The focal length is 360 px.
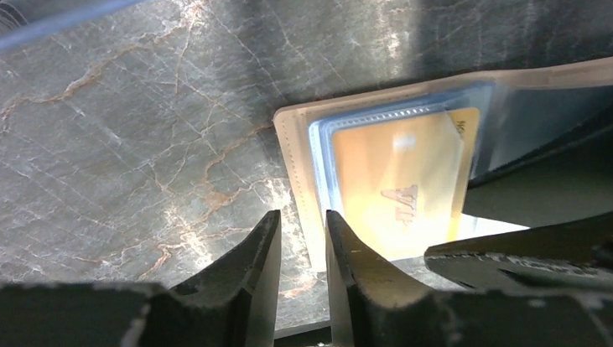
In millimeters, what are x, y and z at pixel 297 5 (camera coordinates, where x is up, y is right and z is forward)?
(53, -3, 114)

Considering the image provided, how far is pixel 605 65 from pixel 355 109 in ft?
0.313

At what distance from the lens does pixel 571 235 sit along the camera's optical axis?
3.77 inches

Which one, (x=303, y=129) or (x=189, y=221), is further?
(x=189, y=221)

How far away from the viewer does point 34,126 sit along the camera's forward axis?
0.134 meters

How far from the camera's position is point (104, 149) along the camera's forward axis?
0.144 metres

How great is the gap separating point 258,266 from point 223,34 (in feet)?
0.249

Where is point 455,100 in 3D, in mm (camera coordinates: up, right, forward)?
(28, 56, 136)

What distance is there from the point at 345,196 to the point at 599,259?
0.094 metres

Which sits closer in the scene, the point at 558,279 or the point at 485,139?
the point at 558,279

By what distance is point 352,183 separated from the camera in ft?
0.516

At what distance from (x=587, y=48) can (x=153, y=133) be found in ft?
0.545

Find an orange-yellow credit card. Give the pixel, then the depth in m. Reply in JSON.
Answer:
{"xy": [395, 190], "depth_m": 0.160}

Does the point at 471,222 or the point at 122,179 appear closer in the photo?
the point at 122,179

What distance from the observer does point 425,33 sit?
124 mm

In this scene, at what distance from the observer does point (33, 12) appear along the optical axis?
10.9 centimetres

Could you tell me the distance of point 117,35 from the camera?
0.380ft

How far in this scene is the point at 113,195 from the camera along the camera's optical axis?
0.526 ft
